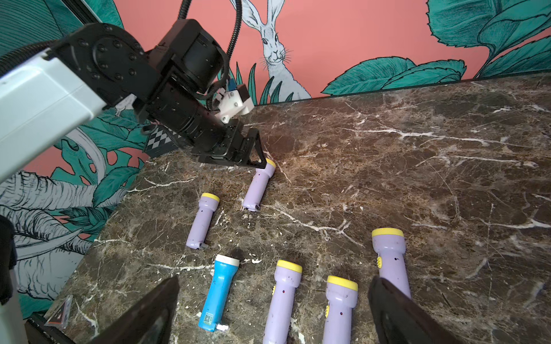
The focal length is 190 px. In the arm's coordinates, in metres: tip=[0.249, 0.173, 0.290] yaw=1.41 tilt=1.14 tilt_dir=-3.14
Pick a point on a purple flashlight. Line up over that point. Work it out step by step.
Purple flashlight: at (209, 201)
Spot straight below the gripper: (329, 318)
Offset right in the image ≈ -0.245 m
Offset up in the image ≈ 0.220 m
Image right, in the arm's axes = (cos(yaw), sin(yaw)) = (cos(1.41), sin(1.41)) = (0.160, 0.987)
Image up, in the arm's axes = (-sin(yaw), cos(yaw)) = (-0.987, 0.160)
Move = offset right × image right + offset up × image up = -0.245 × (0.160, 0.987) + 0.220 × (-0.987, 0.160) = (-0.256, -0.207) m
New position = tip + move = (0.249, 0.173) + (-0.256, -0.207) = (-0.007, -0.034) m
Length of the move = √((-0.256)² + (-0.207)²) = 0.329 m
Lined up to begin with (within 0.02 m)? 0.329 ≥ 0.02, so no
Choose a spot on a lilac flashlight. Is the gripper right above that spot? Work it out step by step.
Lilac flashlight: at (389, 241)
Spot straight below the gripper: (329, 318)
Offset right in the image ≈ 0.108 m
Offset up in the image ≈ 0.090 m
Image right, in the arm's axes = (cos(yaw), sin(yaw)) = (cos(1.41), sin(1.41)) = (0.160, 0.987)
Image up, in the arm's axes = (-sin(yaw), cos(yaw)) = (-0.987, 0.160)
Move = offset right × image right + offset up × image up = 0.108 × (0.160, 0.987) + 0.090 × (-0.987, 0.160) = (-0.072, 0.121) m
New position = tip + move = (0.249, 0.173) + (-0.072, 0.121) = (0.177, 0.294) m
Length of the move = √((-0.072)² + 0.121²) = 0.141 m
Lined up (within 0.02 m)? 0.141 ≥ 0.02, so no
